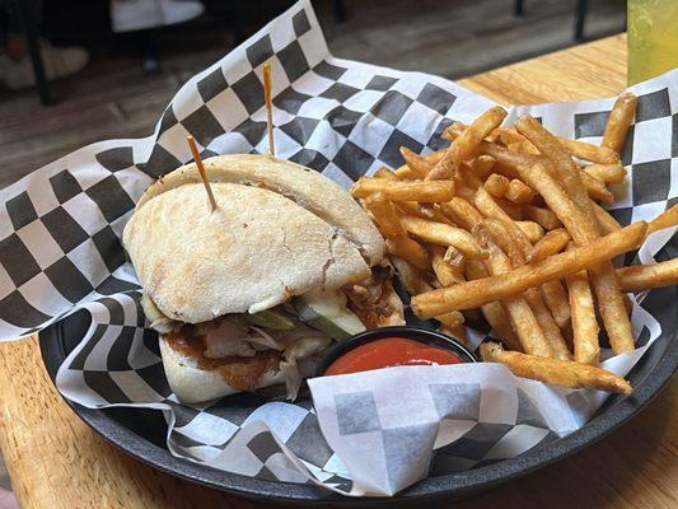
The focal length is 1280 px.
Query: The wooden toothpick near [269, 107]: less than 32 centimetres from camera? (Y/N)
Result: N
Query: The sandwich near [255, 274]: less than 40 centimetres from camera? (Y/N)
Result: N
Query: The french fry near [529, 275]: less than 40 centimetres from camera? (Y/N)
Result: N
